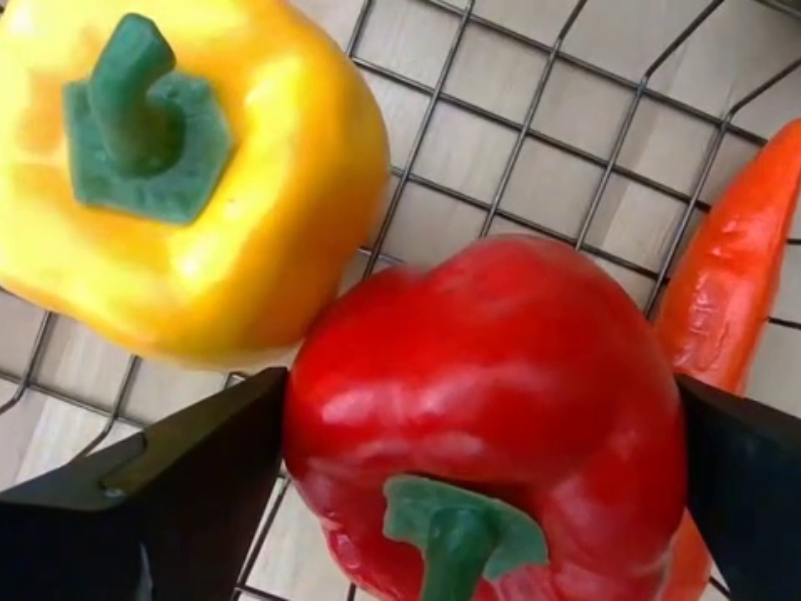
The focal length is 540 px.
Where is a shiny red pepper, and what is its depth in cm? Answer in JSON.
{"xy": [483, 416], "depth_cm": 7.8}
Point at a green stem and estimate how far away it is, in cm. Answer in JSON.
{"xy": [167, 167], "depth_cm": 8.9}
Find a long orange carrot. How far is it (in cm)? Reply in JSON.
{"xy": [733, 266], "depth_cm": 14.7}
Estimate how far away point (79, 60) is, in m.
0.088
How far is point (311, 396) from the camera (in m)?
0.090
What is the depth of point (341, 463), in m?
0.088
